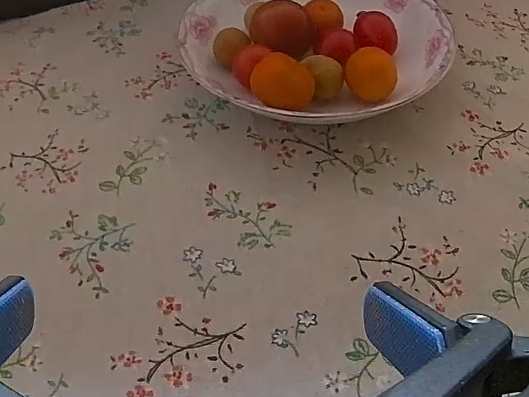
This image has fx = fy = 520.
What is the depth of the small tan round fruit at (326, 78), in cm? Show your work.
Real size: about 2.7 cm
Edge pixels: (317, 55), (334, 97)
Apparent size = sqrt((334 - 317)^2 + (97 - 55)^2) = 45 px
Depth = focal length * real size / apparent size = 520 * 2.7 / 45 = 31.2 cm
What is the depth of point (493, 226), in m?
0.240
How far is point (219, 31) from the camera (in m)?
0.362
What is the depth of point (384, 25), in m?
0.319
